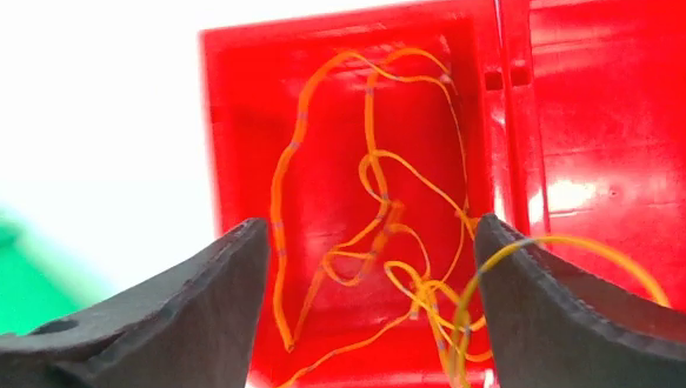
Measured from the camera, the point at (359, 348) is 25.9 cm away.
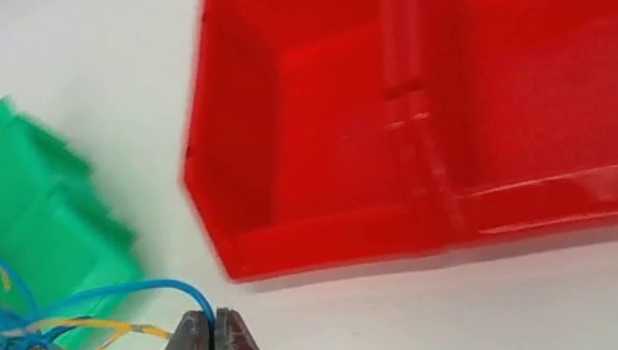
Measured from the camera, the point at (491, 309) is 31.6 cm away.
